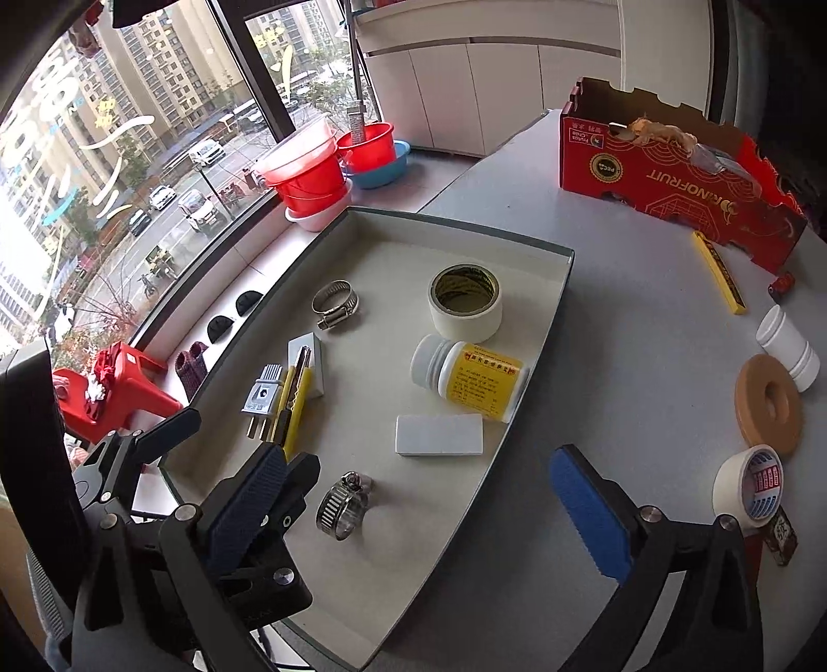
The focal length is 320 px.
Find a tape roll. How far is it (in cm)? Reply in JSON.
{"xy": [463, 295], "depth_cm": 22.4}
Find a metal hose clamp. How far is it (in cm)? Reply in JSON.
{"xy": [331, 316], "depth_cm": 23.0}
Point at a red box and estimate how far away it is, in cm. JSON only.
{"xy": [653, 178], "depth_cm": 20.4}
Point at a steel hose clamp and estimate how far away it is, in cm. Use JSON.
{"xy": [342, 507], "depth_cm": 14.1}
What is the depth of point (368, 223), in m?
0.271
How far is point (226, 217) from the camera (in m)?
1.173
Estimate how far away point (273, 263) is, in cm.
123.5
